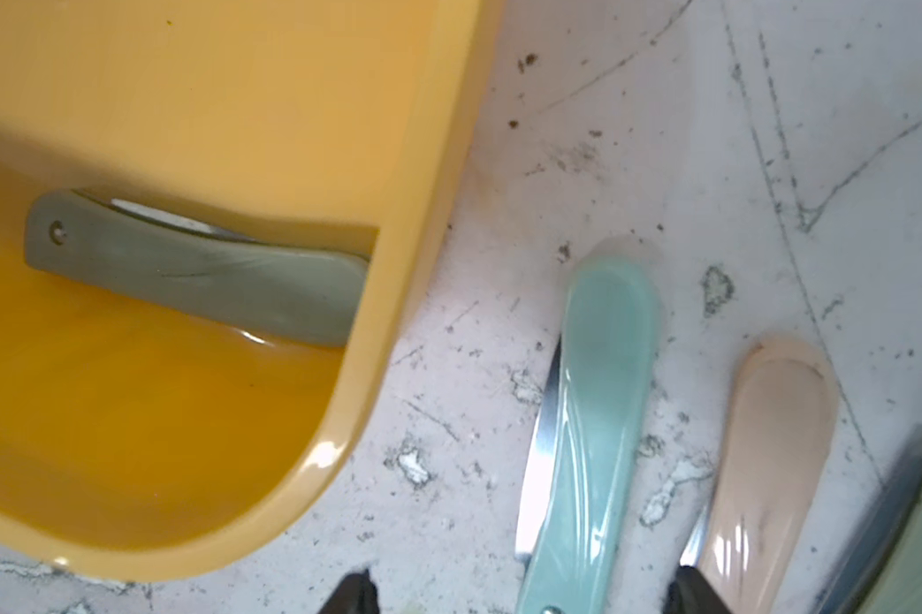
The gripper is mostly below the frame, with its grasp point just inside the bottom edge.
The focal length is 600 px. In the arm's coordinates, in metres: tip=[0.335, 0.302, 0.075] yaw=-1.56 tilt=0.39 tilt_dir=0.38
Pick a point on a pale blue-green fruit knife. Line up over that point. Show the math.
Pale blue-green fruit knife: at (589, 423)
Going straight down, the gripper lands at: (547, 468)
Error right in the picture: about 0.010 m
Error up in the picture: about 0.012 m
Picture right, in the arm's axes = (cos(yaw), sin(yaw)) = (cos(-1.56), sin(-1.56)) = (0.011, -1.000)
Picture up, in the arm's axes = (-sin(yaw), cos(yaw)) = (1.000, 0.011)
Move = error right * picture right + error up * picture up = 0.010 * (0.011, -1.000) + 0.012 * (1.000, 0.011) = (0.012, -0.010) m
New position = tip + move = (0.335, 0.302) + (0.012, -0.010) = (0.347, 0.292) m
Distance to move = sqrt(0.012^2 + (-0.010)^2) = 0.016 m
Lined up already (within 0.02 m)? 0.016 < 0.02, so yes
